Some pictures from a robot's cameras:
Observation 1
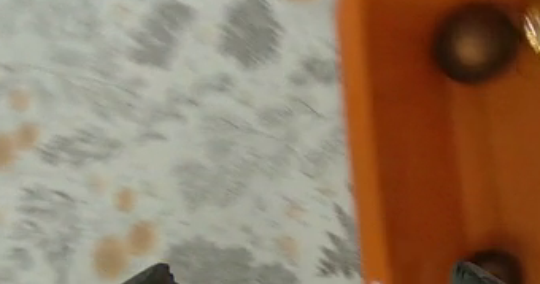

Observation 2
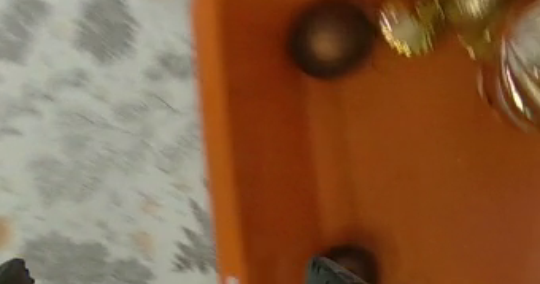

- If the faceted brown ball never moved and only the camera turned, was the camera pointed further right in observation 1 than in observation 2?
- no
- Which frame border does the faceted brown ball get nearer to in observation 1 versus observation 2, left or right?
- right
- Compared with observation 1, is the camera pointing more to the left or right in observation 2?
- right
